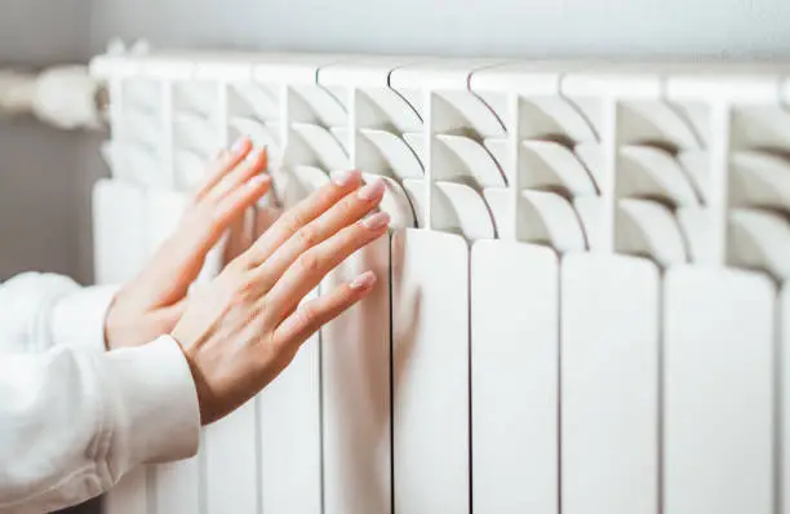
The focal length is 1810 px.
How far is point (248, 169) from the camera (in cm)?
126.6
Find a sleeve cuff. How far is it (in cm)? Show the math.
Location: (151, 406)
Edges: (149, 462), (155, 340)
Size in pixels = sqrt((155 - 149)^2 + (462 - 340)^2) = 122 px
True size: about 8.0 cm
Distance = focal length * true size / size in pixels = 1810 * 8.0 / 122 = 118.7 cm
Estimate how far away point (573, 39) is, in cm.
120.4
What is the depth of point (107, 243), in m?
1.45
